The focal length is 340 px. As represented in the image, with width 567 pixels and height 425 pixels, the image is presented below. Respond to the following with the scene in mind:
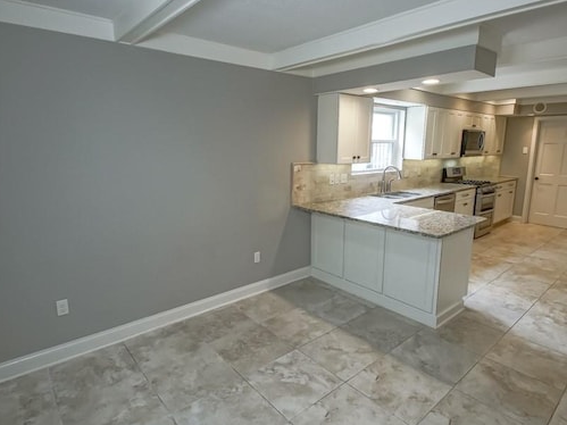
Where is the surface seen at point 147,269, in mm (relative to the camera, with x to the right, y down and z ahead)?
(-1196, 503, 3078)

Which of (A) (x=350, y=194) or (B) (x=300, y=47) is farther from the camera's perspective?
(A) (x=350, y=194)

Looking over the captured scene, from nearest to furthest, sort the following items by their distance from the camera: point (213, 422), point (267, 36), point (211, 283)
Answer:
point (213, 422) → point (267, 36) → point (211, 283)

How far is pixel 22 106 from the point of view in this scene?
7.72 feet

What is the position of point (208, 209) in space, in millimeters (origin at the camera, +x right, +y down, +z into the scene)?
(-720, -30, 3348)

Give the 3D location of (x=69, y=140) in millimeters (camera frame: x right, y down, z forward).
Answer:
(-1557, -529, 2551)

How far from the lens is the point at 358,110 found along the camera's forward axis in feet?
13.4

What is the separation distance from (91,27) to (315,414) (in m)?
3.08

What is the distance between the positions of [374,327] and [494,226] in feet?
16.0

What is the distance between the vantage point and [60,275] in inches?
105

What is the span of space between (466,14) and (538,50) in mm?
1628

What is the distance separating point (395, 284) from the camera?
3.41 m

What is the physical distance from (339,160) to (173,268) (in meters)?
2.15

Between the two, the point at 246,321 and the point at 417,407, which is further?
the point at 246,321

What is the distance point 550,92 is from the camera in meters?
4.98

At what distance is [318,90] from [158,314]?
2.90 meters

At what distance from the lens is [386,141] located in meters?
5.11

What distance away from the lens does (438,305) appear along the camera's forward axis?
10.3ft

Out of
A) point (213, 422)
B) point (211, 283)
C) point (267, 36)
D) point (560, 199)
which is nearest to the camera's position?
point (213, 422)

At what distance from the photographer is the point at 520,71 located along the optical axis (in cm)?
412

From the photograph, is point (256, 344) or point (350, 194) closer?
point (256, 344)

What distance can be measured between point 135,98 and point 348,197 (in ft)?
9.29

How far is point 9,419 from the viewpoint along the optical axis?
86.2 inches
